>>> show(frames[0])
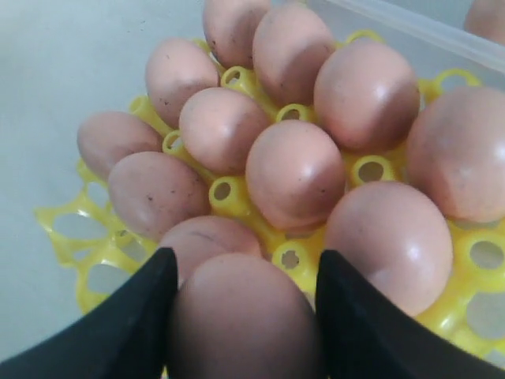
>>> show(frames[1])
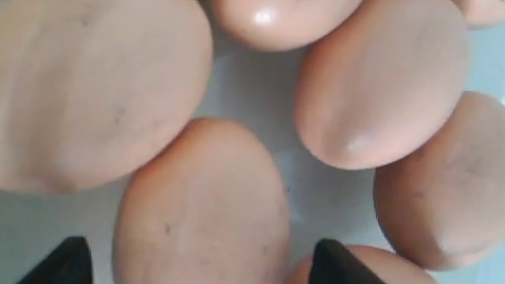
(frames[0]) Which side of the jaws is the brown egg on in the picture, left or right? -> right
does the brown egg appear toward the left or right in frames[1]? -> left
